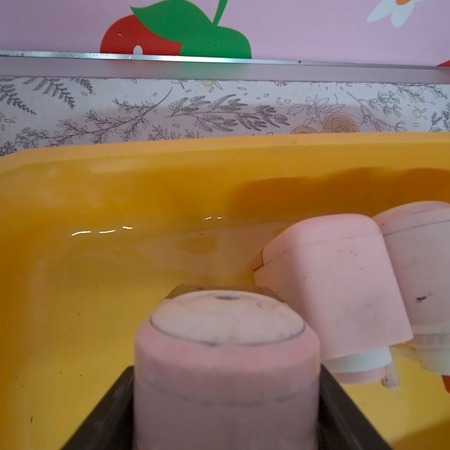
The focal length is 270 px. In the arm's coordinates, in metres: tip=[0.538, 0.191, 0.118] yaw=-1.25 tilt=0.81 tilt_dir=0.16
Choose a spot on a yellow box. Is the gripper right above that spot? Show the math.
Yellow box: pixel (61, 240)
Going straight down, the gripper lands at: (220, 383)
Gap right in the picture ≈ -0.098 m
Gap up in the picture ≈ 0.073 m
Picture right, in the arm's axes = (cos(yaw), sin(yaw)) = (cos(-1.25), sin(-1.25)) = (0.315, -0.949)
Picture up, in the arm's axes = (-sin(yaw), cos(yaw)) = (0.949, 0.315)
Move = gap right × picture right + gap up × picture up = -0.098 × (0.315, -0.949) + 0.073 × (0.949, 0.315) = (0.038, 0.116) m
Target = tip + move = (0.538, 0.191) + (0.038, 0.116) = (0.576, 0.307) m
Distance to move = √(0.038² + 0.116²) = 0.122 m
Lined up (within 0.02 m)? 0.122 ≥ 0.02, so no
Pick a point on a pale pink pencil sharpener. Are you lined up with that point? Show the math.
Pale pink pencil sharpener: pixel (227, 363)
Going straight down, the gripper lands at: (220, 383)
Gap right in the picture ≈ -0.004 m
Gap up in the picture ≈ 0.010 m
Picture right, in the arm's axes = (cos(yaw), sin(yaw)) = (cos(-1.25), sin(-1.25)) = (0.315, -0.949)
Picture up, in the arm's axes = (-sin(yaw), cos(yaw)) = (0.949, 0.315)
Move = gap right × picture right + gap up × picture up = -0.004 × (0.315, -0.949) + 0.010 × (0.949, 0.315) = (0.008, 0.007) m
Target = tip + move = (0.538, 0.191) + (0.008, 0.007) = (0.546, 0.198) m
Distance to move = √(0.008² + 0.007²) = 0.011 m
Lined up (within 0.02 m)? 0.011 < 0.02, so yes
